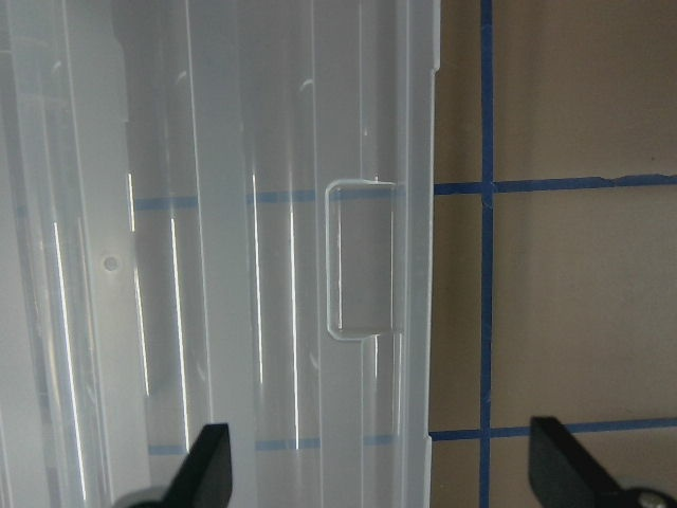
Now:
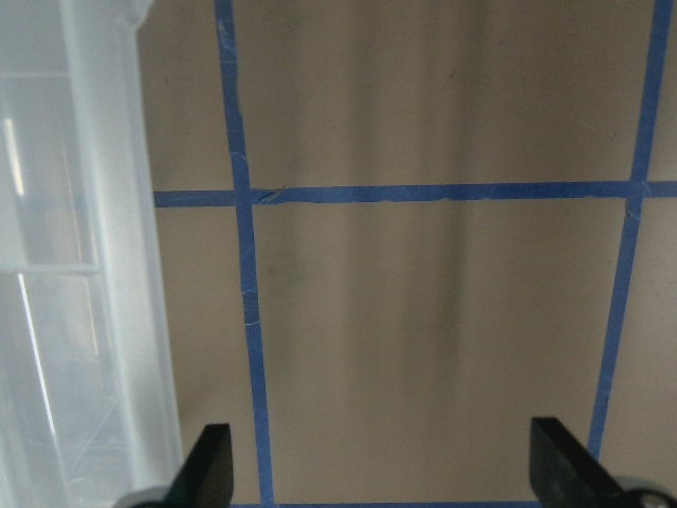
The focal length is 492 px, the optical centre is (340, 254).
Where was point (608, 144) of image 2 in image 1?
[464, 158]
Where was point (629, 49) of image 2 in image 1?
[469, 97]
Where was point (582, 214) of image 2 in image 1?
[453, 206]
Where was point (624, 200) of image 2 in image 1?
[480, 195]
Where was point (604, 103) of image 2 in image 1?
[458, 131]
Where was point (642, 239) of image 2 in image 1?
[497, 222]
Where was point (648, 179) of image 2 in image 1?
[494, 180]
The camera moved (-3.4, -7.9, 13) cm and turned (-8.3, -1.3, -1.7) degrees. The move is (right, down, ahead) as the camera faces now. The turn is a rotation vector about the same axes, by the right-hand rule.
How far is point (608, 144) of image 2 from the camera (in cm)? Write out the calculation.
In image 1: (464, 158)
Lens distortion: small
Corrected for the turn = (464, 158) rotated by (8.3, 1.3, 1.7) degrees = (485, 85)
Shift in x = 485 − 608 = -123 px
Pixels from centre = 485 − 340 = 145 px
Depth = (focal length × move right − pixels from centre × move ahead) / shift = (492 × (-3.4) − 145 × 13) / (-123) = (-1672.8 − 1885) / (-123) = -3557.8 / (-123) = 28.9 cm
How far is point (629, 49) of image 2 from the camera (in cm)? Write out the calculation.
In image 1: (469, 97)
Lens distortion: small
Corrected for the turn = (469, 97) rotated by (8.3, 1.3, 1.7) degrees = (495, 17)
Shift in x = 495 − 629 = -134 px
Pixels from centre = 495 − 340 = 155 px
Depth = (focal length × move right − pixels from centre × move ahead) / shift = (492 × (-3.4) − 155 × 13) / (-134) = (-1672.8 − 2015) / (-134) = -3687.8 / (-134) = 27.5 cm
